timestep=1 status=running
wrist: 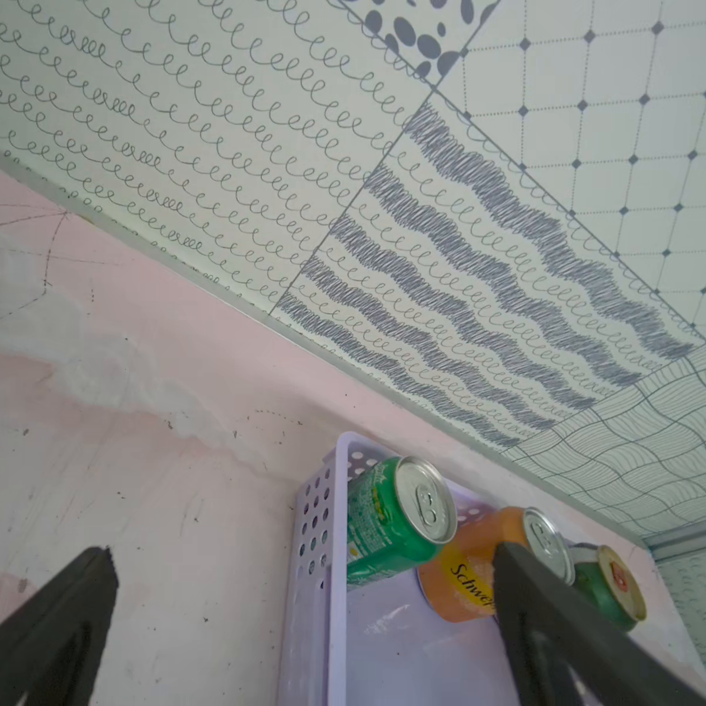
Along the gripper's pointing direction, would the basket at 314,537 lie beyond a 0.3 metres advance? no
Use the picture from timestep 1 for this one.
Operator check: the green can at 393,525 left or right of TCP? right
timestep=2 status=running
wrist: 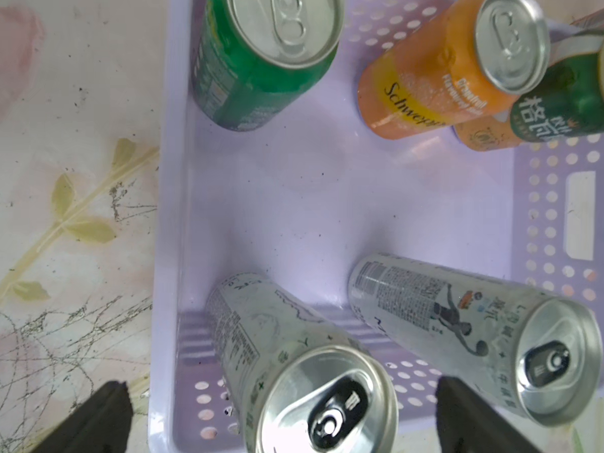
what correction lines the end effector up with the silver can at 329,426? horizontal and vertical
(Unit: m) right: 0.016 metres / down: 0.029 metres
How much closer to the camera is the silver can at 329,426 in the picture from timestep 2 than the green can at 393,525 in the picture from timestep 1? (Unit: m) 0.131 metres
